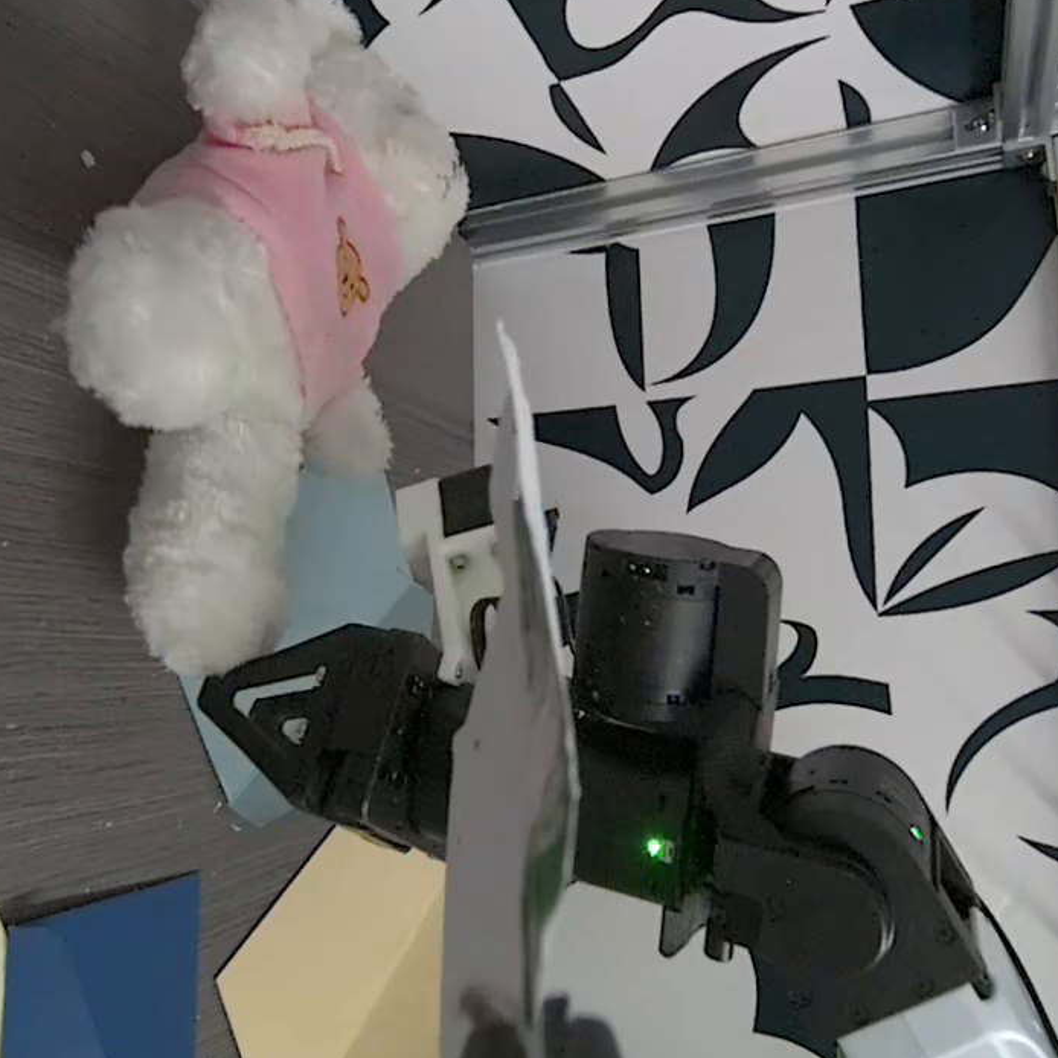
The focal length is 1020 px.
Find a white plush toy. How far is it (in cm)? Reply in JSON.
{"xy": [235, 276], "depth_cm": 36.9}
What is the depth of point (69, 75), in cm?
44.0
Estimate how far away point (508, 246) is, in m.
0.84
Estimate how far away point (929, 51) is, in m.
0.66
